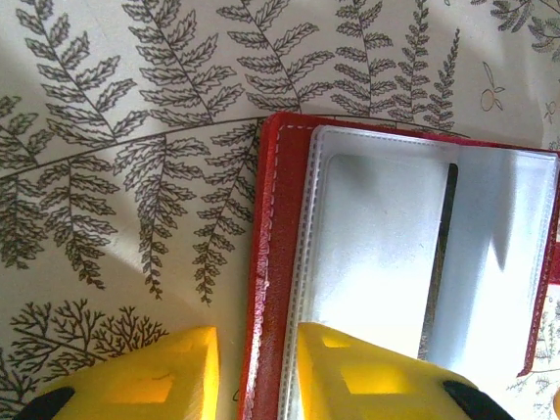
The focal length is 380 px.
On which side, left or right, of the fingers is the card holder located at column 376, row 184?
Right.
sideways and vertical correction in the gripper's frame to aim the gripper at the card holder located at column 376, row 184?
1.2 inches right, 1.3 inches up.
